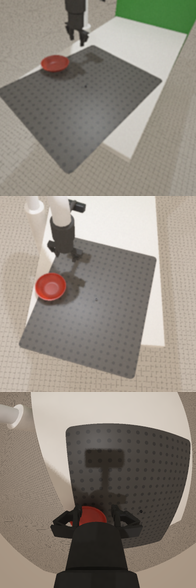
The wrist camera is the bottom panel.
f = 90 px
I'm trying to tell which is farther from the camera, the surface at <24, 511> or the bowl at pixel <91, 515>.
The surface at <24, 511>, by depth.
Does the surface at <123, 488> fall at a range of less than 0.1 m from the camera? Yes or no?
No.
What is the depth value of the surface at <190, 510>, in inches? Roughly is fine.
About 48 in.
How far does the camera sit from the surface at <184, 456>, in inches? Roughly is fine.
It's roughly 8 in from the lens.
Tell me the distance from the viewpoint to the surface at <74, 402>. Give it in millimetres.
Estimated at 154 mm.
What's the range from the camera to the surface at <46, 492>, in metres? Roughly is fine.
Depth: 1.05 m.
